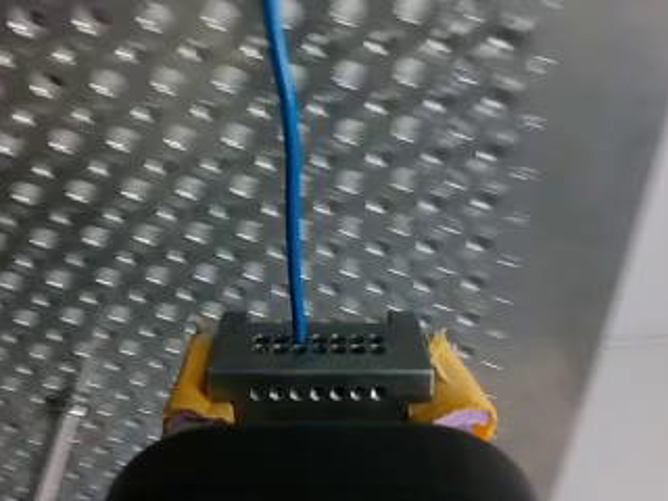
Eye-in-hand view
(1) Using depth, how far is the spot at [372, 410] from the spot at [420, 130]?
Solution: They're about 132 millimetres apart.
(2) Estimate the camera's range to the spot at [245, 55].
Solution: It's roughly 205 millimetres from the lens.
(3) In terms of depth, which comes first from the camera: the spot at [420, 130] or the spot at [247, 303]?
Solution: The spot at [420, 130], it seems.
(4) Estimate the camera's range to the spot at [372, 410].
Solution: That's 116 millimetres.
